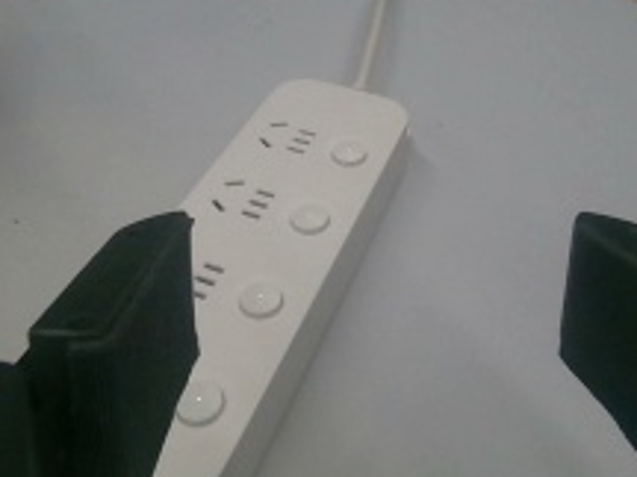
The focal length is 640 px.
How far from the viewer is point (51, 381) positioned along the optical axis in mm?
68

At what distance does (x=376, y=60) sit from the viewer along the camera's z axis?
384mm

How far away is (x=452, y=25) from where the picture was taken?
0.412 metres

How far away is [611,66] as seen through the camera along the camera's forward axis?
381mm

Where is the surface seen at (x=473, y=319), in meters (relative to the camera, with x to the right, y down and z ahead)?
(0.062, 0.032, 0.259)

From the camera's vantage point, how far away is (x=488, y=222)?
0.295 m

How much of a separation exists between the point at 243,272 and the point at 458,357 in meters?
0.088

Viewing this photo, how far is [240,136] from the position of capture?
11.22 inches

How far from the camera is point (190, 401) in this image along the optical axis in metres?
0.196

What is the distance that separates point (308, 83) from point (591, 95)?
167 millimetres

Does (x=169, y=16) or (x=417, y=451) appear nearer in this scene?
(x=417, y=451)

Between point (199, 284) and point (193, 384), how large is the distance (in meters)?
0.041

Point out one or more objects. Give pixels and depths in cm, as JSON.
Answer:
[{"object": "power strip", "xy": [281, 251], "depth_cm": 24.0}]

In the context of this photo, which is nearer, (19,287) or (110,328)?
(110,328)

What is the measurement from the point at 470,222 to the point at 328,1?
21.8 cm

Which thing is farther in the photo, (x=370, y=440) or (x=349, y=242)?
(x=349, y=242)

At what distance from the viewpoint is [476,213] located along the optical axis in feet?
0.979

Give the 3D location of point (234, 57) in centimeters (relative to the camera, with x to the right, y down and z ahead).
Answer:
(-5.1, -11.1, 38.6)
